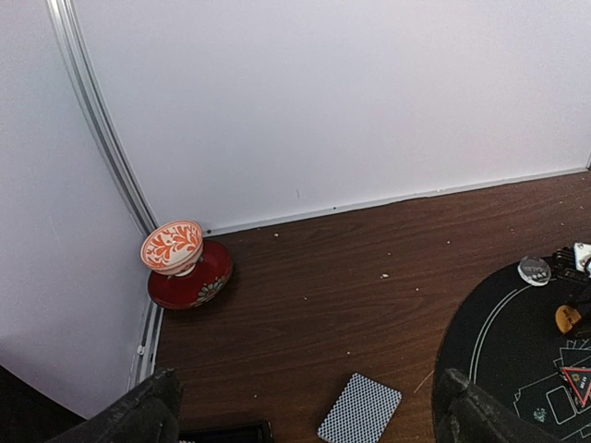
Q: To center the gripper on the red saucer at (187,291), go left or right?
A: Pretty sure it's left.
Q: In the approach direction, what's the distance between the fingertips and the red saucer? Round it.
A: The red saucer is 34 centimetres ahead.
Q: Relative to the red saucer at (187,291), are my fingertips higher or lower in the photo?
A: In the photo, the fingertips appear lower than the red saucer at (187,291).
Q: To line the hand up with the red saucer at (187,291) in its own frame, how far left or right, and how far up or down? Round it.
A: It's 20 centimetres left and 21 centimetres down in the gripper's frame.
